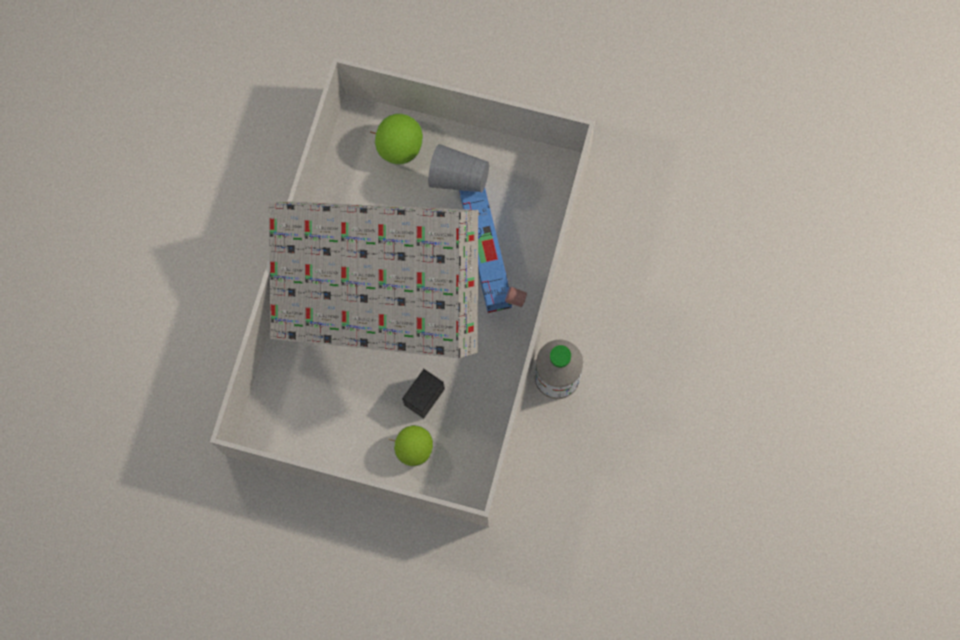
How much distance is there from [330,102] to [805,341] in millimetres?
796

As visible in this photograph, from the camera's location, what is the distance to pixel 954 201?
2.22 metres

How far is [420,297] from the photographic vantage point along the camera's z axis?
1.96m

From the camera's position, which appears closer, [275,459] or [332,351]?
[275,459]

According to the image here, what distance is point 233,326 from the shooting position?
86.27 inches

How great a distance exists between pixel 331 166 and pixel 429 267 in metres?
0.38

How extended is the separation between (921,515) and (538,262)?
669mm

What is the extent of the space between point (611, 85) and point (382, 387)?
596 mm

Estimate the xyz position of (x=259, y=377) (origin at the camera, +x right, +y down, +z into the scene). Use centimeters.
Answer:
(-32.8, 8.5, 216.8)

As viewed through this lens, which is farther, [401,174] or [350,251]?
[401,174]

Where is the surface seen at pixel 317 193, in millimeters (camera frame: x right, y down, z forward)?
(-250, -194, 2240)

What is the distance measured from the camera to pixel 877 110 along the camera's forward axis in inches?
89.11

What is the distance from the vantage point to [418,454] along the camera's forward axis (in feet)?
6.83

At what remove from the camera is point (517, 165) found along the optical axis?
2247mm

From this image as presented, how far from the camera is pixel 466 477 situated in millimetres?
2124

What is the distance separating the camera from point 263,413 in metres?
2.15
